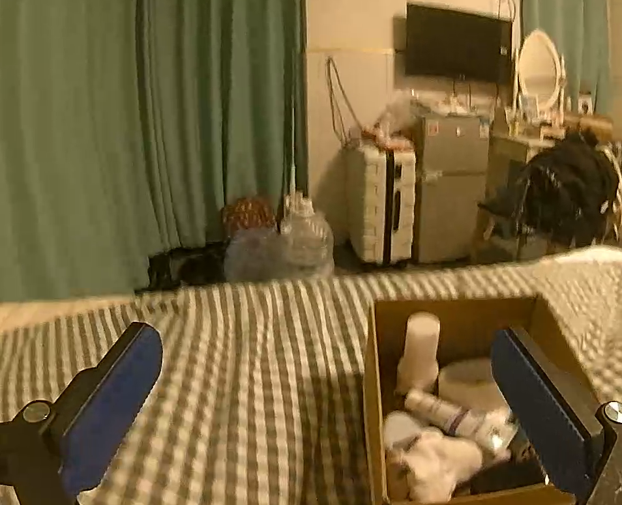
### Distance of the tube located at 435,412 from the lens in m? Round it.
About 0.3 m.

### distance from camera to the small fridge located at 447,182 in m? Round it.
Maybe 2.0 m.

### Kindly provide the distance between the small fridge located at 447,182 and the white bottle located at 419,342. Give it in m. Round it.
Just about 1.8 m.

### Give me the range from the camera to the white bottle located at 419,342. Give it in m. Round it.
Around 0.4 m.

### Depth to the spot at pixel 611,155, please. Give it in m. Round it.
Roughly 1.3 m from the viewpoint.

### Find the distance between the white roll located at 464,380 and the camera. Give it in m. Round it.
0.4 m or so.

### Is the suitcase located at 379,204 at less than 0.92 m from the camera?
No.

